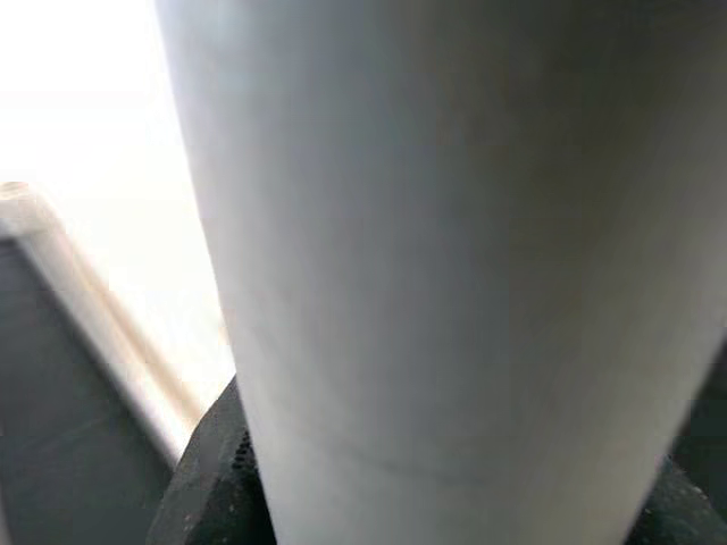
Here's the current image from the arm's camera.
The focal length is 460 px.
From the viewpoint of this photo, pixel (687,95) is 39mm away.
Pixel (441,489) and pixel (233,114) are 49mm apart.
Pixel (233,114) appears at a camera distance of 45mm.
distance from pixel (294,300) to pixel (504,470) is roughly 32mm
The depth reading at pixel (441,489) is 55mm.
